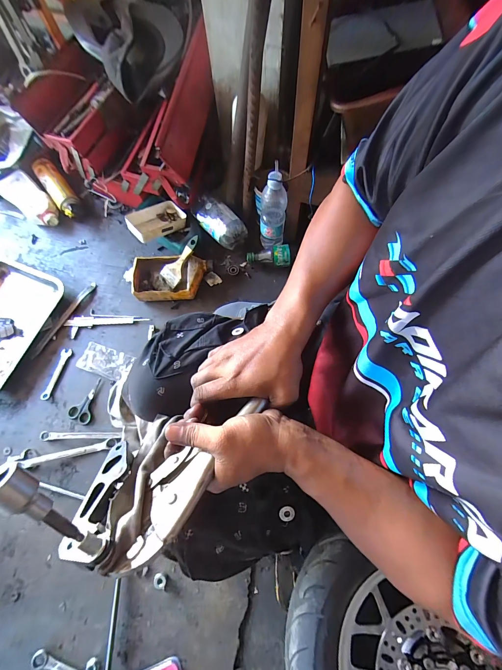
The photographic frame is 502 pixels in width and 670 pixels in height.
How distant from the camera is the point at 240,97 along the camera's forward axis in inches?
23.96

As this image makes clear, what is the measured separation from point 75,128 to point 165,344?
28.92 inches

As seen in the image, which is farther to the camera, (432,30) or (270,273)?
(270,273)

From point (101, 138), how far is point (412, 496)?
105.1 centimetres

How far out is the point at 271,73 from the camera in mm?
721

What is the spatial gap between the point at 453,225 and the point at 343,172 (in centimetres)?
19.6

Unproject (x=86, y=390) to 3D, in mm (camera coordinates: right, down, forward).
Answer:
(-422, 141, 743)

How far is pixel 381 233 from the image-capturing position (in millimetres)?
259

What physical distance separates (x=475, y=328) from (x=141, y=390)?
1.203 feet

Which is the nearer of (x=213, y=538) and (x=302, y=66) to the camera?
(x=213, y=538)

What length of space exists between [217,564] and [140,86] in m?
1.05

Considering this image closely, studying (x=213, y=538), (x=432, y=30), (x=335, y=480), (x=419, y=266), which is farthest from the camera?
(x=432, y=30)

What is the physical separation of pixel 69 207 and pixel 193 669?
45.11 inches

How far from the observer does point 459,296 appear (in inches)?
7.57

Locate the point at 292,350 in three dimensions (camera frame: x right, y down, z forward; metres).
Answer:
(0.045, 0.017, 0.313)

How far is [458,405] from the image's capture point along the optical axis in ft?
0.61

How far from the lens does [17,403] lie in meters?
0.74

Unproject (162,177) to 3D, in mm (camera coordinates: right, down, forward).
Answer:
(-219, -390, 720)

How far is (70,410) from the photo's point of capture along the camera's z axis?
28.55 inches

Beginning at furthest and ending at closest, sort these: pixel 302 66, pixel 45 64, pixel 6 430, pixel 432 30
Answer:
pixel 45 64 > pixel 6 430 > pixel 432 30 > pixel 302 66

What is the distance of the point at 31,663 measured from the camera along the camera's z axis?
1.886 feet

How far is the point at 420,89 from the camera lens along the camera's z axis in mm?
236

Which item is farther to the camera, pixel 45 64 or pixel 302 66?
pixel 45 64
